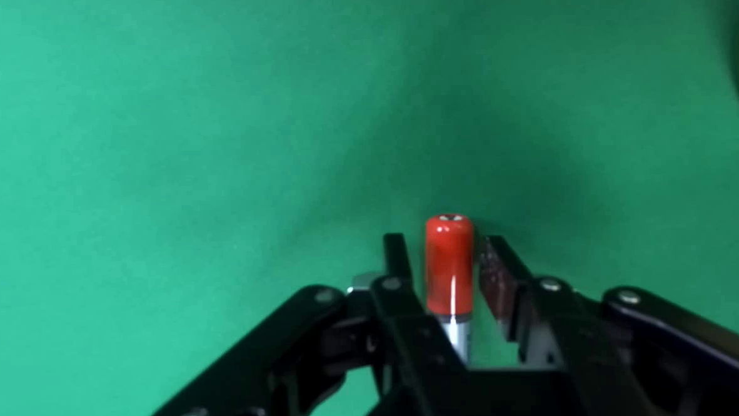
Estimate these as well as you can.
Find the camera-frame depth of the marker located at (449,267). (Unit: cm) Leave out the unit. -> 17.0
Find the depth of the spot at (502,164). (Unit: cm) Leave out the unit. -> 17.7
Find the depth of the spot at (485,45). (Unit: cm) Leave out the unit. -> 16.8
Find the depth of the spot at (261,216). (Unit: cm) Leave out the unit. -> 18.7
